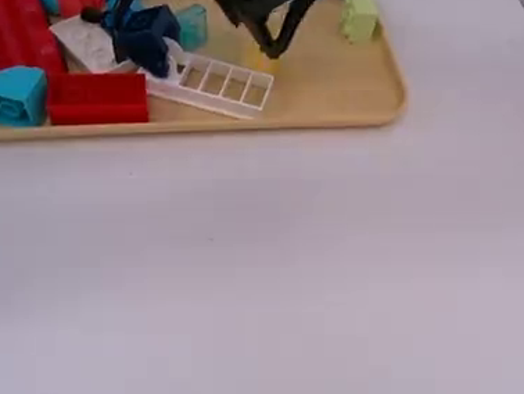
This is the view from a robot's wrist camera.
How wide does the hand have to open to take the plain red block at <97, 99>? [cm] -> 3.5 centimetres
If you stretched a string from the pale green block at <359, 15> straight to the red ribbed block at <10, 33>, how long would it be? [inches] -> Approximately 10.6 inches.
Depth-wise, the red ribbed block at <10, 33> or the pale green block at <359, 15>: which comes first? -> The red ribbed block, it seems.
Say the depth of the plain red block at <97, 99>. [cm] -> It's about 36.8 centimetres away.
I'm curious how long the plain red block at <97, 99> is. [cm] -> I make the plain red block at <97, 99> about 6.5 centimetres.
